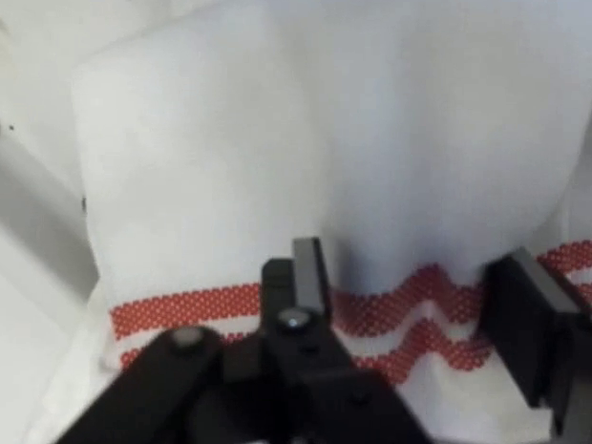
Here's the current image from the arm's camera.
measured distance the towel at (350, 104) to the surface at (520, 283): 5.3 centimeters
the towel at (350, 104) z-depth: 15.8 centimeters
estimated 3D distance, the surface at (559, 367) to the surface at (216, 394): 6.6 centimeters
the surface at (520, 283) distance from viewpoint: 15.1 centimeters
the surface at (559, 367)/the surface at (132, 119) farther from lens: the surface at (132, 119)
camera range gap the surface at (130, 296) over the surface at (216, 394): 6.4 centimeters
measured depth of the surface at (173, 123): 16.7 centimeters
